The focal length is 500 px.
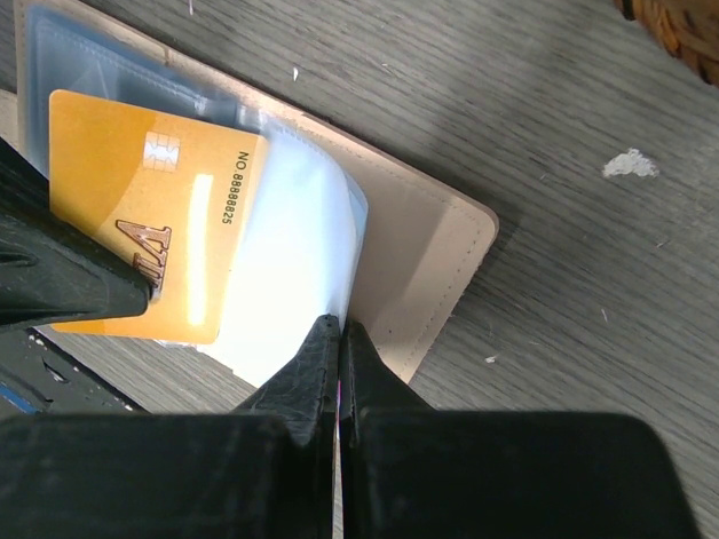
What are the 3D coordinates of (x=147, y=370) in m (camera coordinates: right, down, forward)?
(-0.093, 0.044, 0.214)

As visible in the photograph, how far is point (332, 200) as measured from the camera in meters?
0.135

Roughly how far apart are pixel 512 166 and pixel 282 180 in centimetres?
6.1

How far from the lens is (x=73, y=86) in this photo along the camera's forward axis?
5.86 inches

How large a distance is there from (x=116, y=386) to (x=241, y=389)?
0.077m

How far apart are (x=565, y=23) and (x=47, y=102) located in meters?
0.152

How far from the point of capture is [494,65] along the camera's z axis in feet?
0.361

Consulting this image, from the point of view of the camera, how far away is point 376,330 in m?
0.152

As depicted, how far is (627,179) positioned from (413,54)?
2.19 inches

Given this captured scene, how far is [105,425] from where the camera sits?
1.33 inches

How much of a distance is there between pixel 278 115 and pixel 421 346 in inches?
3.05

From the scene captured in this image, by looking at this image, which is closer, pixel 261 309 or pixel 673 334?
pixel 673 334

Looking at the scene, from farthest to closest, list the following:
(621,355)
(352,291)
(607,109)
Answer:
(352,291), (621,355), (607,109)

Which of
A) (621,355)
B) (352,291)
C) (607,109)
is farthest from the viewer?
(352,291)

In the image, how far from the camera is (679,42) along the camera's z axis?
8.9 cm

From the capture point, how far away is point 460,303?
0.139m

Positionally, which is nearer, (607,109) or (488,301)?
(607,109)

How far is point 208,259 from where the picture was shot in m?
0.155

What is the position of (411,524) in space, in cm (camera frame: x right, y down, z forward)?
(0.3, 1.6, 3.0)

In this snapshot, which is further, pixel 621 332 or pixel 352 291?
pixel 352 291

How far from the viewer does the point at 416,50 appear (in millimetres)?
115

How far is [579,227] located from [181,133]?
0.103 meters

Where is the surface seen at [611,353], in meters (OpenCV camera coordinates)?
(0.065, 0.022, 0.128)
